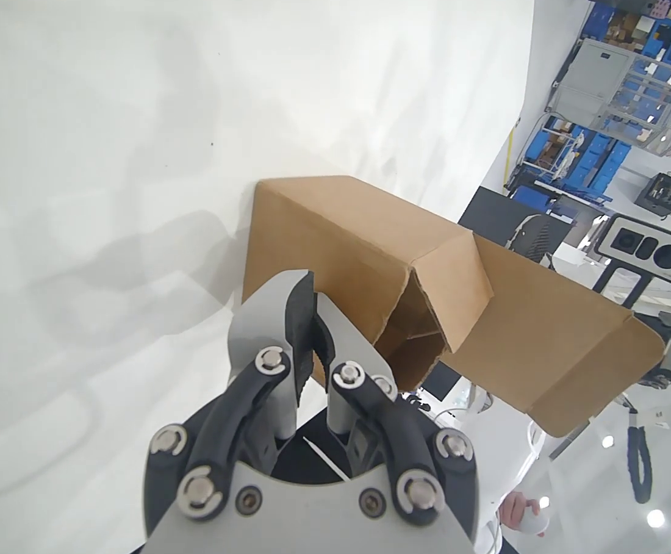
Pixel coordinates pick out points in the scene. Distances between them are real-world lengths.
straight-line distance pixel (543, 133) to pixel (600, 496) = 7508 mm
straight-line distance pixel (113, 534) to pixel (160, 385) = 145 mm
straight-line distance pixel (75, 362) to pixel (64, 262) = 45 mm
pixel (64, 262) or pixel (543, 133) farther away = pixel (543, 133)
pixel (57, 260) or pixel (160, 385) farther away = pixel (160, 385)
